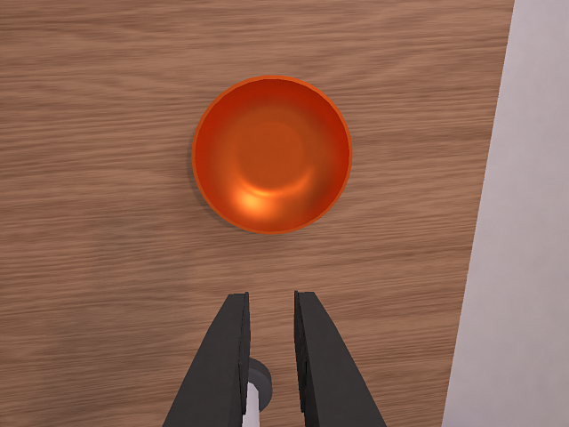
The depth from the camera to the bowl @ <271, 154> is 336 millimetres.
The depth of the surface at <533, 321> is 1374 millimetres.
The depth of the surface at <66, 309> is 381 millimetres.
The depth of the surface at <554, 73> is 1014 millimetres.
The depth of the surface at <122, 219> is 349 millimetres.
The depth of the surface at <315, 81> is 319 millimetres.
